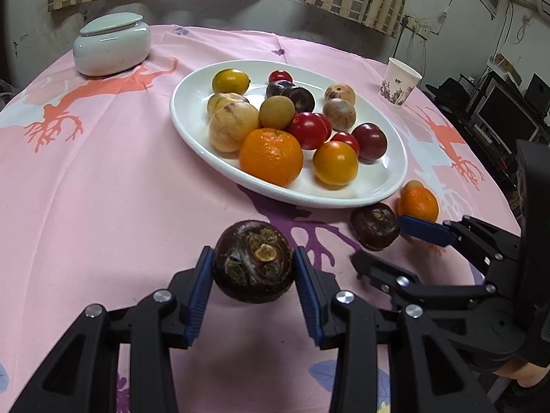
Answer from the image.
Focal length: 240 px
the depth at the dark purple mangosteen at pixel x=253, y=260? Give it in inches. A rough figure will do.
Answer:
Estimated at 4 in.
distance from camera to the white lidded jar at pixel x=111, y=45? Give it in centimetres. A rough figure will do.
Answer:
Roughly 25 cm from the viewpoint.
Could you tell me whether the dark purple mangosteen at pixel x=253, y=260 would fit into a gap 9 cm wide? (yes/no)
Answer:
yes
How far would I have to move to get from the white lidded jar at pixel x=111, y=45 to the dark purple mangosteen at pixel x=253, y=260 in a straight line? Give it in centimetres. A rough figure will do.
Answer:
Around 35 cm, point to point.
